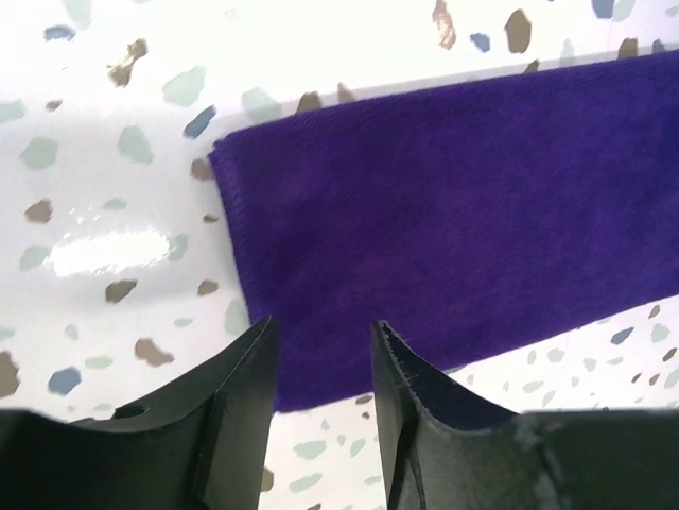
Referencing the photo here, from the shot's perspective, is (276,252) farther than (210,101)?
Yes

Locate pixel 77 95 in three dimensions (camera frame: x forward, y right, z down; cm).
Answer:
(15.8, -10.4, -6.3)

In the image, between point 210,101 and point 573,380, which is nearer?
point 210,101

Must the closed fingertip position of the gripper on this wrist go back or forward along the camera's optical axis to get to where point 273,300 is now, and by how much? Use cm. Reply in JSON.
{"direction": "forward", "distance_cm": 5.6}

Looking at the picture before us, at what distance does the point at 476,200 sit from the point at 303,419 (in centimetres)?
15.7

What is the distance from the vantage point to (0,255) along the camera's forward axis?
0.169m

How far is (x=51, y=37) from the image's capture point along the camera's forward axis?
0.492 ft

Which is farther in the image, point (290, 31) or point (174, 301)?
point (174, 301)

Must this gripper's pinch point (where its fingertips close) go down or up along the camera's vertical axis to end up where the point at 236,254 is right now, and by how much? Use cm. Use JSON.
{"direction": "up", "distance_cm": 2.6}

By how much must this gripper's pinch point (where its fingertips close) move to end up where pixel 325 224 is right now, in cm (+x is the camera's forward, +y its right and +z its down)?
(4.9, -0.2, -4.0)

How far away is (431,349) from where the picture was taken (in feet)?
0.786

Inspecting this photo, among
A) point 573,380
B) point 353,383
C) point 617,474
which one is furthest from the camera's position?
point 573,380

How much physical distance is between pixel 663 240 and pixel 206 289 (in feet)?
0.914

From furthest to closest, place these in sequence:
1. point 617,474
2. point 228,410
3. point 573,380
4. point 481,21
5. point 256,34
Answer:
1. point 573,380
2. point 481,21
3. point 256,34
4. point 228,410
5. point 617,474

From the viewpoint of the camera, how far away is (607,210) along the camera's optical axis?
9.52 inches

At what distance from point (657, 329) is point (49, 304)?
385 mm

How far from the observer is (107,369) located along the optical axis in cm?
19.8

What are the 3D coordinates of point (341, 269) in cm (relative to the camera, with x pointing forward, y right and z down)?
(20.8, -0.3, 0.5)

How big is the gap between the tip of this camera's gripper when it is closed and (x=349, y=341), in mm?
80

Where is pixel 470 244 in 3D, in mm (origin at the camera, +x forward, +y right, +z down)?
(225, 67, -7)

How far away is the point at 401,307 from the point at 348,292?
0.033m

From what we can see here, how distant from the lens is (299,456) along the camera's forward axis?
25.0 centimetres

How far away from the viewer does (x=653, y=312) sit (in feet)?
0.972

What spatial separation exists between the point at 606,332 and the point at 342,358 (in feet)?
0.643

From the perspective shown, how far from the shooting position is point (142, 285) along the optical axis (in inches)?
7.46

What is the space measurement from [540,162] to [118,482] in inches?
8.98

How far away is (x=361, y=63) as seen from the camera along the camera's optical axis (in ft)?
0.600
